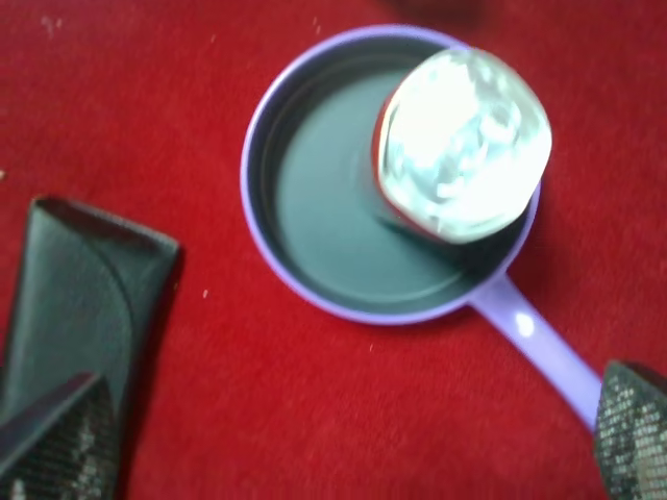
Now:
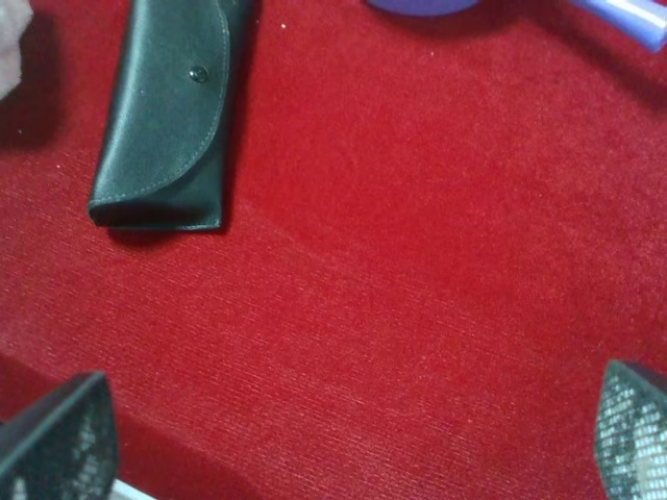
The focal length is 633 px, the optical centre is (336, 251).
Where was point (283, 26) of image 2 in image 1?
[206, 293]
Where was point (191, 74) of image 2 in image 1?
hidden
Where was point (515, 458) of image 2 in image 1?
out of view
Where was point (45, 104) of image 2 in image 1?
out of view
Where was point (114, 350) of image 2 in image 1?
out of view
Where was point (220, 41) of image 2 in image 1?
[118, 345]
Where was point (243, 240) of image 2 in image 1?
out of view
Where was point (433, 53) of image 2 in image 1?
[369, 351]
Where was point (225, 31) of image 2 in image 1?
[125, 334]
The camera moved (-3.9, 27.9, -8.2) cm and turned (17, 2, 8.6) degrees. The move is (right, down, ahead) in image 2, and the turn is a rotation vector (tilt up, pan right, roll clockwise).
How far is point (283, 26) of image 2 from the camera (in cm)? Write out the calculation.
Same point in image 1: (206, 293)
Lens distortion: small
Without the rotation = (206, 293) rotated by (-17, -2, -8.6) degrees = (196, 515)
Disparity in y = 515 - 26 = 489 px
Pixels from centre = 515 - 251 = 264 px
Depth = (focal length · move down - pixels from centre · move ahead) / disparity = (633 · 27.9 - 264 · (-8.2)) / 489 = (17660.7 - (-2164.8)) / 489 = 19825.5 / 489 = 40.5 cm
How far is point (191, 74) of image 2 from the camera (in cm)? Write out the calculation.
Same point in image 1: hidden, so can't triangulate
Depth by eye ≈ 36.1 cm
